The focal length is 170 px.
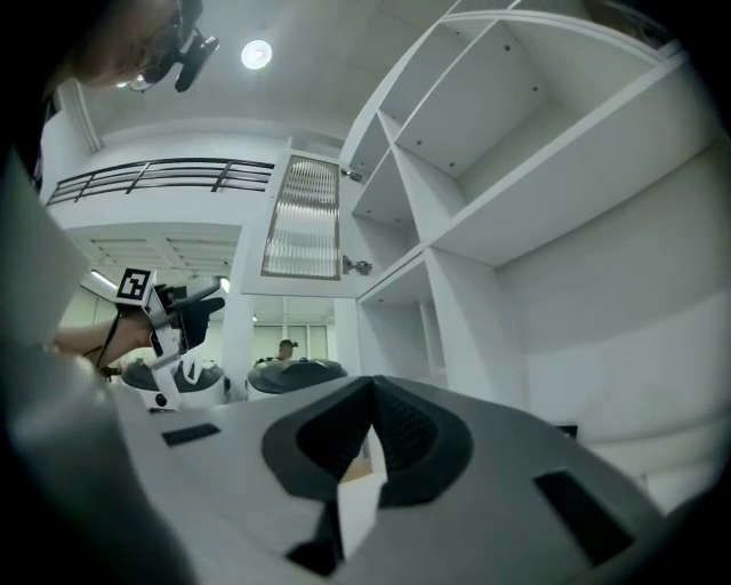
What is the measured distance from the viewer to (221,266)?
8.253 ft

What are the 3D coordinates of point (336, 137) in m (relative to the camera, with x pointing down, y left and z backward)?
(-3.239, 0.704, -2.917)

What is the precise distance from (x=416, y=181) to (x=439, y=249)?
177mm

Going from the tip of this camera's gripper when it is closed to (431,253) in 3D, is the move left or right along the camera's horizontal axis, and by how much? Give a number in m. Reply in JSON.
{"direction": "right", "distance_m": 0.103}

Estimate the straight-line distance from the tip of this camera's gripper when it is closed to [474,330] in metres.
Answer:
0.220

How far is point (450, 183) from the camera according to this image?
426 millimetres

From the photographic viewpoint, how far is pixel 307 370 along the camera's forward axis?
72.6cm

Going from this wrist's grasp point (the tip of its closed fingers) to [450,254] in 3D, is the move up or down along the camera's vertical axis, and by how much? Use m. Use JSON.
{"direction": "up", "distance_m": 0.115}

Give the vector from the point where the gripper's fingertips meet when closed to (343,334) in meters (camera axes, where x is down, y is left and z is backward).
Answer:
(0.307, 0.211, -1.286)

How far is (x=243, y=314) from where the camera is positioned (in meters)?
1.300

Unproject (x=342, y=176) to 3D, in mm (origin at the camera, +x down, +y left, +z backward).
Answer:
(-483, 116, -648)

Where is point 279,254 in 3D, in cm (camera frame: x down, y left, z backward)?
(-9.9, 24.6, -43.5)

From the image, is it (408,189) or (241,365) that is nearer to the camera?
(408,189)

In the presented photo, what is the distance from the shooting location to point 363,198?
21.01 inches

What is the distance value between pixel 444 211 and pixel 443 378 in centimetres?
46.4

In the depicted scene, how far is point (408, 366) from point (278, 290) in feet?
1.364

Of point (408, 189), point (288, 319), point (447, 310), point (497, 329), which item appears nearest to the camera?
point (447, 310)

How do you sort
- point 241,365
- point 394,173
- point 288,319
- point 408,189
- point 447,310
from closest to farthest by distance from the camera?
point 447,310 < point 408,189 < point 394,173 < point 241,365 < point 288,319

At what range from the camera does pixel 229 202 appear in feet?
4.840

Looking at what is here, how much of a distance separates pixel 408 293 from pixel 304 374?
2.000 ft

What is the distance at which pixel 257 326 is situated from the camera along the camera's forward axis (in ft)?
15.595

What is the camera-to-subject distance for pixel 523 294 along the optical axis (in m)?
0.309

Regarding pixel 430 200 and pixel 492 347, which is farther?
pixel 430 200

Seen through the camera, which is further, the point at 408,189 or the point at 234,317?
the point at 234,317

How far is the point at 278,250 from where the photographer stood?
0.437m

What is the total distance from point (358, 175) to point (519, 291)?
74.1cm

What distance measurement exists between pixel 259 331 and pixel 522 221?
5.941 metres
